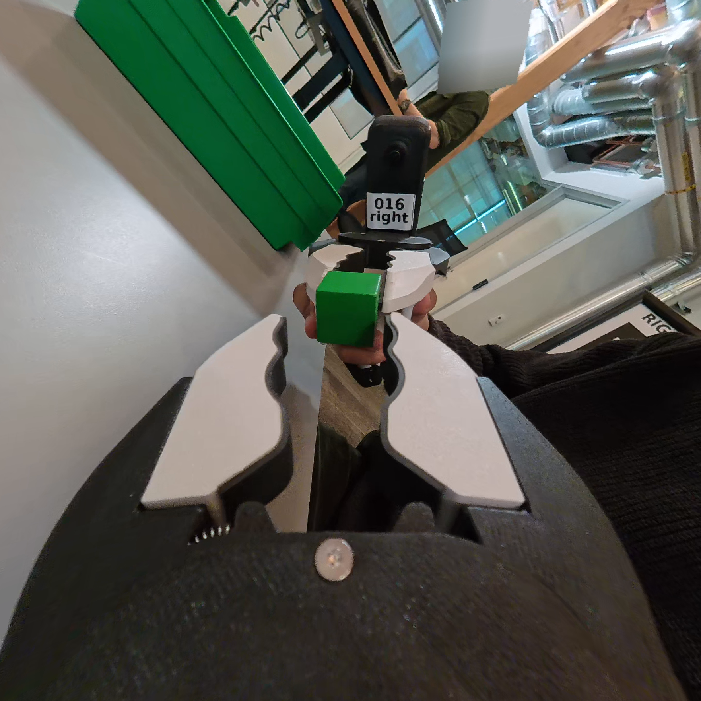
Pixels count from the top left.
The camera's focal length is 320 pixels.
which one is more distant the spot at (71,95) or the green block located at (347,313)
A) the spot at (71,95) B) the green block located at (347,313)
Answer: A)
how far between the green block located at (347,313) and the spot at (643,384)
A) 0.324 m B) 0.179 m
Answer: A)
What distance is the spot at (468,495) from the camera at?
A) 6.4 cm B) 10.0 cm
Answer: A)
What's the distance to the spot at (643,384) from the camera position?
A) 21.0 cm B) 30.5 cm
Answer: B)
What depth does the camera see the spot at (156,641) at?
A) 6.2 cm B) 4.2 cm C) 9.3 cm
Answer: B)
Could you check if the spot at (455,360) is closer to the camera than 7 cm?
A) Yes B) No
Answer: B)
